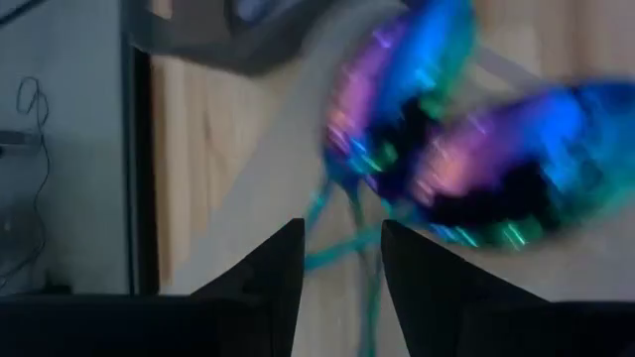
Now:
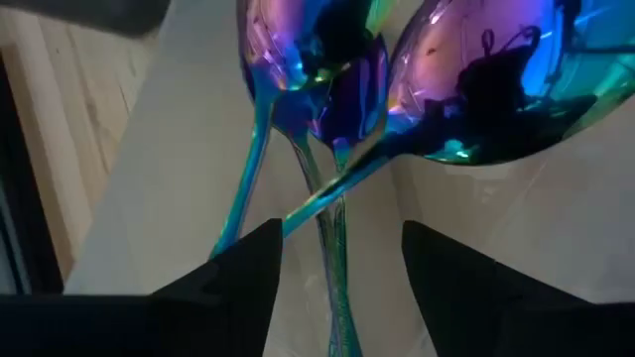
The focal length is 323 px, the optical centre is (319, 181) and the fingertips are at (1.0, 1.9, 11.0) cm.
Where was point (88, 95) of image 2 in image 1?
[207, 119]
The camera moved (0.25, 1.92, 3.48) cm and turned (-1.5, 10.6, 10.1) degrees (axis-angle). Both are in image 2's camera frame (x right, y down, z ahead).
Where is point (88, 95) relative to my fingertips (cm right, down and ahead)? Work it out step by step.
Match in image 1: (207, 119)
Lens distortion: small
Corrected for the turn = (207, 119) rotated by (1.5, -10.6, -10.1) degrees = (123, 132)
Parallax in y = 132 − 95 = 37 px
Pixels from centre = 132 − 181 = -49 px
Depth = (focal length × move down − pixels from centre × move ahead) / parallax = (323 × 1.92 − (-49) × 3.48) / 37 = (620.16 − (-170.52)) / 37 = 790.68 / 37 = 21.4 cm
Right of the camera ≈ -15.5 cm
Down from the camera ≈ -5.8 cm
Offset = (right, down, depth) − fingertips = (-15.5, -5.8, 21.4) − (1.0, 1.9, 11.0) = (-16.5, -7.7, 10.4) cm
Between the fingers? no
